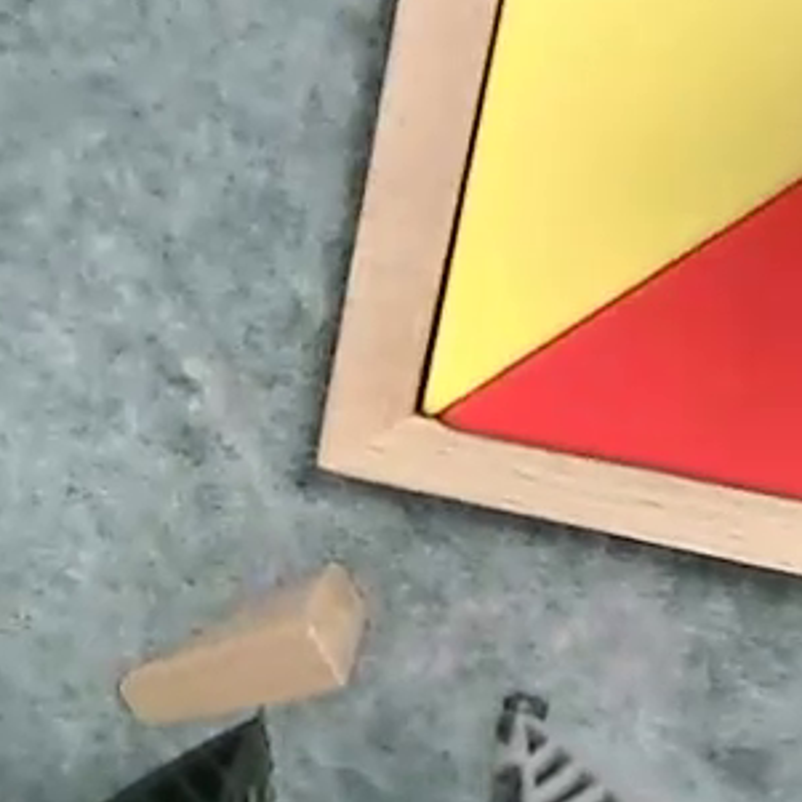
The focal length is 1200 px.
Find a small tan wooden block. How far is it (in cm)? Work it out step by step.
Position in the image: (249, 654)
Opposite edges: (228, 618), (267, 703)
Apparent size = sqrt((267 - 228)**2 + (703 - 618)**2) = 94 px
Physical size ~ 1.2 cm
Depth = focal length * physical size / apparent size = 1200 * 1.2 / 94 = 15.3 cm
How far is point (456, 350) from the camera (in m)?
0.14
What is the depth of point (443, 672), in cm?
16.2
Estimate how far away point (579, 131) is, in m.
0.12
